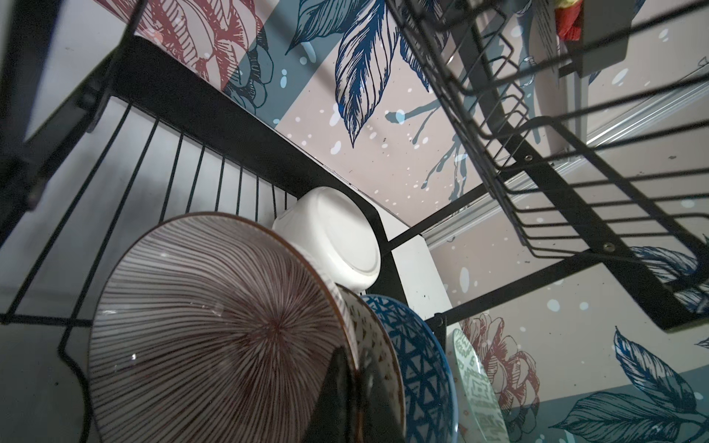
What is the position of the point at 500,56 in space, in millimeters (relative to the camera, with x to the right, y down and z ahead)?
(245, -251, 413)

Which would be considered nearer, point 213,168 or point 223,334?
point 223,334

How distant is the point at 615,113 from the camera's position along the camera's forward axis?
0.57 metres

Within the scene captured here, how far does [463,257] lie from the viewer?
727mm

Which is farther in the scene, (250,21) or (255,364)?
(250,21)

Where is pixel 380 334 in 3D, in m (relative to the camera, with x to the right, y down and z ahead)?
(0.014, 0.055, 0.127)

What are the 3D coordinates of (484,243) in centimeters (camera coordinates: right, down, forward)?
(36.8, 6.8, 70.0)

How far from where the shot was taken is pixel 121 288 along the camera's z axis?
10.6cm

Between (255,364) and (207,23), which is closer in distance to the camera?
(255,364)

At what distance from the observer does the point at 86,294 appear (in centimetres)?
13.1

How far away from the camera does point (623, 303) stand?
0.49m

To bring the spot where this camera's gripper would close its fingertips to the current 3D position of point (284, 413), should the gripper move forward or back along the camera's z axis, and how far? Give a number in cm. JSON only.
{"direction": "forward", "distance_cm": 2.3}

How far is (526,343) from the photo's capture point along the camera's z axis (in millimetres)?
570

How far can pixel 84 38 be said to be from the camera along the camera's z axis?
212 mm

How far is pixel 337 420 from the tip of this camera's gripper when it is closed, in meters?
0.03

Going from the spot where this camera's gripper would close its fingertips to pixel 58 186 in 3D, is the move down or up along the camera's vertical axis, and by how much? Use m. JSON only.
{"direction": "up", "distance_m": 0.068}

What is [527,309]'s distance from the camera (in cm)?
58.9

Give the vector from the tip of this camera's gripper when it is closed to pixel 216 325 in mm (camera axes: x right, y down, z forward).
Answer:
(-68, 0, 31)

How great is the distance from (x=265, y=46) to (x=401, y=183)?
0.38m

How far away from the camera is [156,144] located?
7.88 inches

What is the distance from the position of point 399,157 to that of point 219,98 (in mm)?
399

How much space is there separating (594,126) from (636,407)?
0.54 m

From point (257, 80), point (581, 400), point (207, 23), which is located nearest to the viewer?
point (207, 23)

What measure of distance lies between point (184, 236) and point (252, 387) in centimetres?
7.6

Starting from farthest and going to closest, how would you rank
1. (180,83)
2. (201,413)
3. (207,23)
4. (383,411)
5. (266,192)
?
(207,23), (266,192), (180,83), (201,413), (383,411)

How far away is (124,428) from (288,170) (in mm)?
216

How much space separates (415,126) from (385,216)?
0.627 ft
